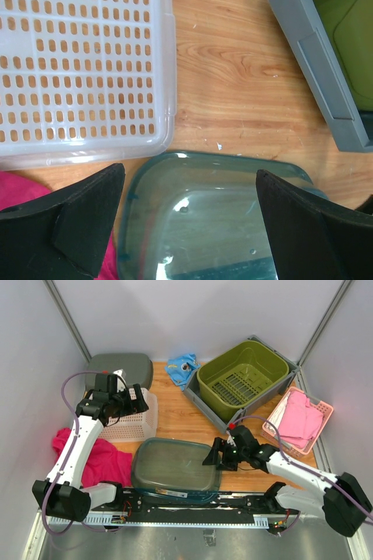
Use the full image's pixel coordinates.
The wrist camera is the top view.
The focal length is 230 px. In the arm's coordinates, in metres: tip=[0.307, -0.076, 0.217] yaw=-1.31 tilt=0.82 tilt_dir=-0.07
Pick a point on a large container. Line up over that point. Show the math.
Large container: pixel (204, 222)
Spot straight below the gripper: (146, 140)
Error right in the image ≈ 0.101 m
Error up in the image ≈ -0.145 m
Image right, in the arm's axes = (cos(yaw), sin(yaw)) = (cos(-1.31), sin(-1.31)) = (0.258, -0.966)
Image up, in the arm's axes = (-sin(yaw), cos(yaw)) = (0.966, 0.258)
Move = error right · image right + error up · image up = 0.101 · (0.258, -0.966) + (-0.145) · (0.966, 0.258) = (-0.114, -0.135) m
Target = tip + move = (0.307, -0.076) + (-0.114, -0.135) = (0.193, -0.211) m
Length of the move = √((-0.114)² + (-0.135)²) = 0.177 m
Lined up to begin with (within 0.02 m)? 0.177 ≥ 0.02, so no
